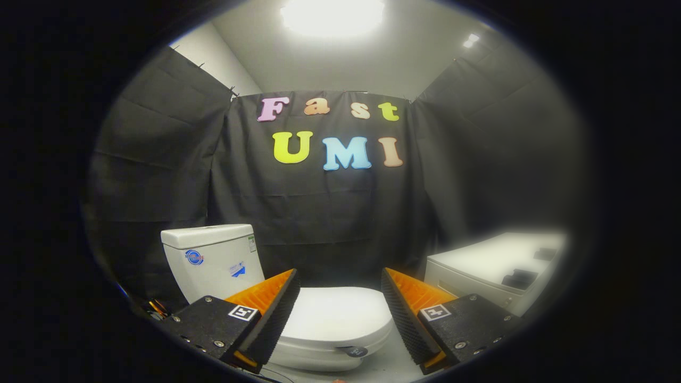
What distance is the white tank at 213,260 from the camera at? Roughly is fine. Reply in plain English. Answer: It's 33 centimeters away.
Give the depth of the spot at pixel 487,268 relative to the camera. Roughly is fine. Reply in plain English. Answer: I'd estimate 28 centimeters.
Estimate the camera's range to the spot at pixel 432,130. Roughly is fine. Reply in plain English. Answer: 108 centimeters.
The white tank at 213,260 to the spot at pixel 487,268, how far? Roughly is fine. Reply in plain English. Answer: 69 centimeters
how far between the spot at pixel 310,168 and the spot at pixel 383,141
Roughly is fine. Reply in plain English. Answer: Around 58 centimeters.
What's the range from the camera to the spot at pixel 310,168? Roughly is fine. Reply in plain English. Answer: Somewhere near 109 centimeters.
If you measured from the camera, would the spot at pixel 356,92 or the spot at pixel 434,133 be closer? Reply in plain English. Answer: The closer one is the spot at pixel 434,133.
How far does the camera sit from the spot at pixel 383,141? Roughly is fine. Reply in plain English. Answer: It's 121 centimeters away.
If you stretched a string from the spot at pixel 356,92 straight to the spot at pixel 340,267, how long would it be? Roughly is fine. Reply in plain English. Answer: Estimated: 158 centimeters.
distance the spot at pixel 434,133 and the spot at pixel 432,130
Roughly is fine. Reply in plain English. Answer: roughly 3 centimeters
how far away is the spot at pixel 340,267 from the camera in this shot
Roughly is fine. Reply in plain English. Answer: That's 105 centimeters.
